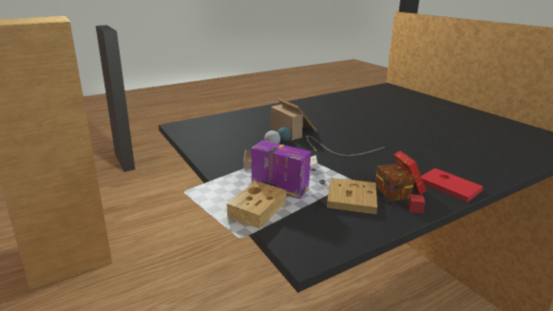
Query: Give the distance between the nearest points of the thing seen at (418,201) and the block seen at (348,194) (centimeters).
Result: 8.2
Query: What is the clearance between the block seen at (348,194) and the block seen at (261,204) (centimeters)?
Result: 10.9
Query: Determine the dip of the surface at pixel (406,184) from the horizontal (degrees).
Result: 90
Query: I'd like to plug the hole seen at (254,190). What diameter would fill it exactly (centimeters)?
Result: 3.7
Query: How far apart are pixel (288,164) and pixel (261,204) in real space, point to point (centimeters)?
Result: 13.9
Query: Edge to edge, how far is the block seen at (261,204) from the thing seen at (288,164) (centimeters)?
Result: 3.0
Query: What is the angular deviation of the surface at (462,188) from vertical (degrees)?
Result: 89
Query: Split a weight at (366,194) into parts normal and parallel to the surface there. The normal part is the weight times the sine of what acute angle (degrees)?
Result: 88
